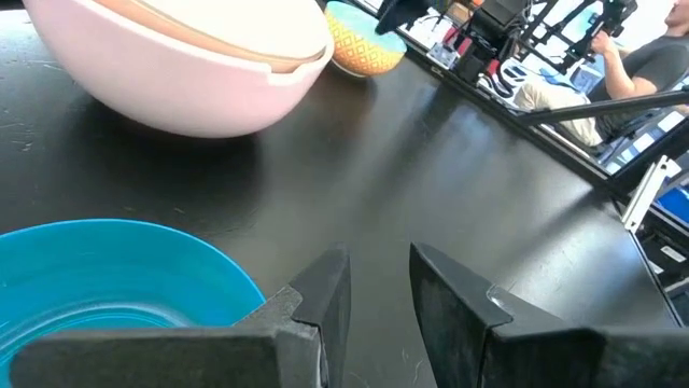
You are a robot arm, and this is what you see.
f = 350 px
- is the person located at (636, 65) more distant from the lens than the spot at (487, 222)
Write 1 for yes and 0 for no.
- 1
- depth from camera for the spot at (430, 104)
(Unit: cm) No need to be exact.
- 57 centimetres
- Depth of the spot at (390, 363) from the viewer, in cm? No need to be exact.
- 21 centimetres
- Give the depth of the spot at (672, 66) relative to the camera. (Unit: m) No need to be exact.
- 1.54 metres
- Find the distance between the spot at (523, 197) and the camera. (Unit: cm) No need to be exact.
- 49 centimetres
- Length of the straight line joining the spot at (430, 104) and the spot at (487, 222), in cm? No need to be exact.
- 26 centimetres
